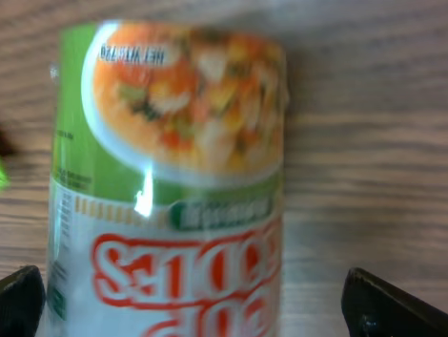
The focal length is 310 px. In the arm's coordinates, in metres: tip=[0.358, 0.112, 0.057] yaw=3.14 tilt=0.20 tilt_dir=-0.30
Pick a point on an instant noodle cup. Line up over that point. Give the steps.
Instant noodle cup: pixel (166, 237)
Going straight down, the gripper lands at: (191, 284)
Gap right in the picture ≈ -0.003 m
Gap up in the picture ≈ 0.024 m
Picture right, in the arm's axes = (cos(yaw), sin(yaw)) = (cos(3.14), sin(3.14)) = (-1.000, 0.002)
Picture up, in the arm's axes = (-sin(yaw), cos(yaw)) = (-0.002, -1.000)
Move = gap right × picture right + gap up × picture up = -0.003 × (-1.000, 0.002) + 0.024 × (-0.002, -1.000) = (0.003, -0.024) m
Target = tip + move = (0.358, 0.112) + (0.003, -0.024) = (0.361, 0.088) m
Length of the move = √(0.003² + (-0.024)²) = 0.024 m
Lined up before moving (within 0.02 m)? 0.024 ≥ 0.02, so no
